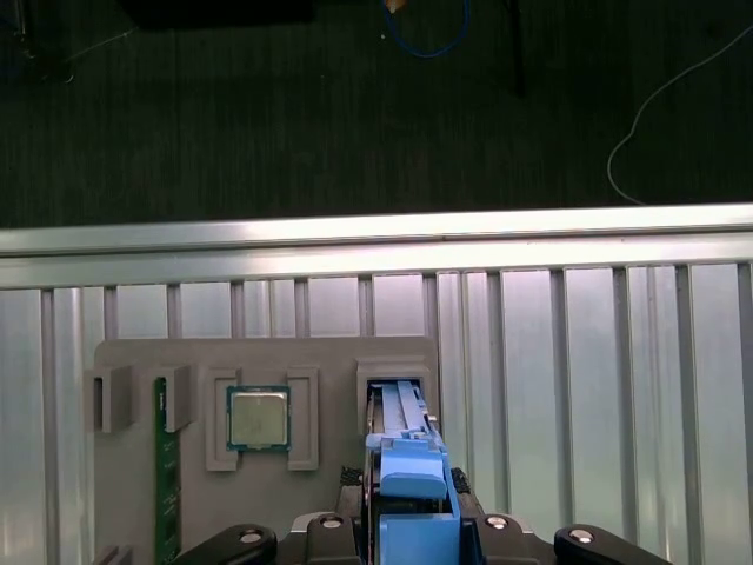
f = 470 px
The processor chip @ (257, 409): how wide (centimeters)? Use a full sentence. Width-wise, the processor chip @ (257, 409) comes in at 3.5 cm.
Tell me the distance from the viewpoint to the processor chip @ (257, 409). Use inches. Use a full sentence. The z-distance from the camera to the processor chip @ (257, 409) is 10.5 in.
